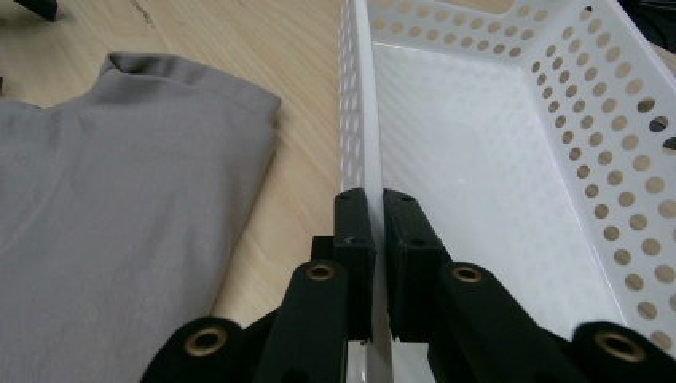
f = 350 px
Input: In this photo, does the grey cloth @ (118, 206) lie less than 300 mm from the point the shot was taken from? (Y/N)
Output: Y
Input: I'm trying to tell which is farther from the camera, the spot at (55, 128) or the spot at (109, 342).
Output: the spot at (55, 128)
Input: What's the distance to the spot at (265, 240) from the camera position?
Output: 207 mm
